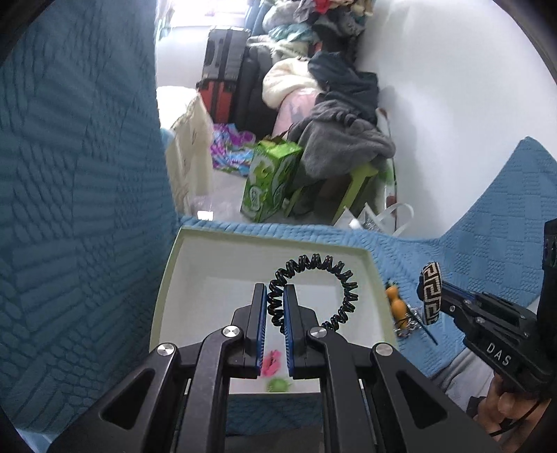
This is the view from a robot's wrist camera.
Q1. Would the pale green tray @ <167, 279> be more than 17 inches from the camera in this shot? Reply YES or NO.
A1. NO

Q2. What depth does the camera see the spot at pixel <326, 294> at in inches?
A2. 13.3 inches

Q3. Please tell me whether the spot at pixel <129, 149> or the spot at pixel <387, 241> is farther from the camera.
A3. the spot at pixel <387, 241>

Q4. Distance of the spot at pixel <292, 258> from the lens in inches?
A4. 10.9 inches

